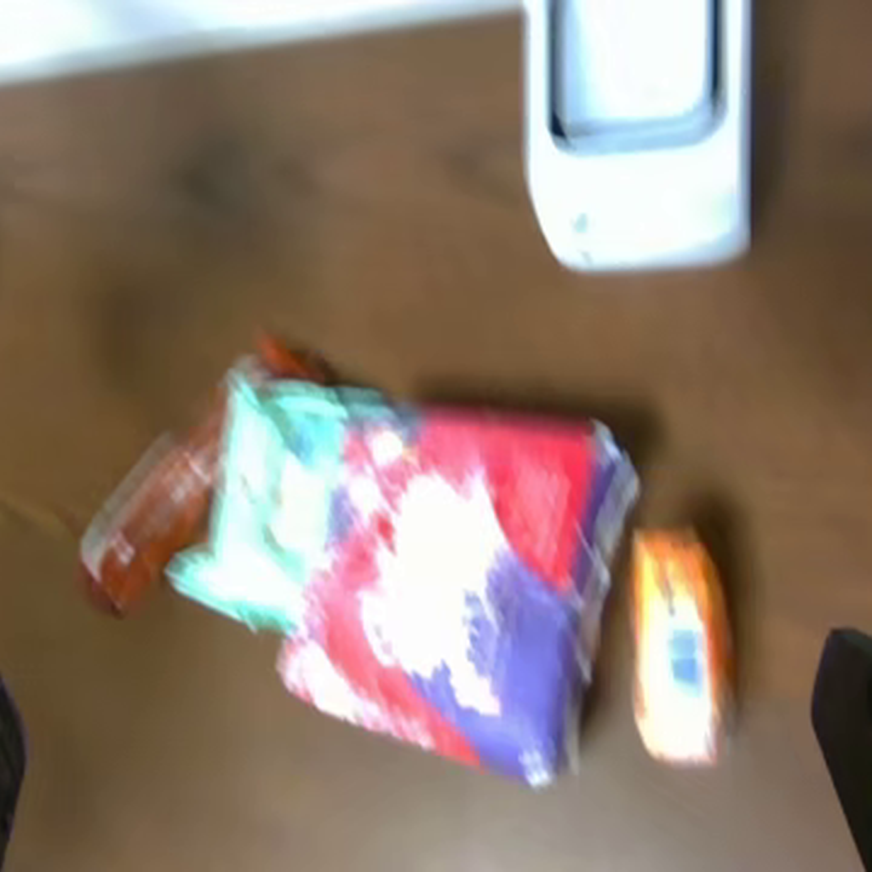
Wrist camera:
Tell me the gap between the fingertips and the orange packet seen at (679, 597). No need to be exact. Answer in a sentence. The distance separating the orange packet seen at (679, 597) from the fingertips is 21cm.
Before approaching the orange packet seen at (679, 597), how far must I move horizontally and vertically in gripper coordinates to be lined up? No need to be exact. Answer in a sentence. In the tool frame, pointing the fingers straight at the orange packet seen at (679, 597) calls for a shift of 10cm right and 10cm down.
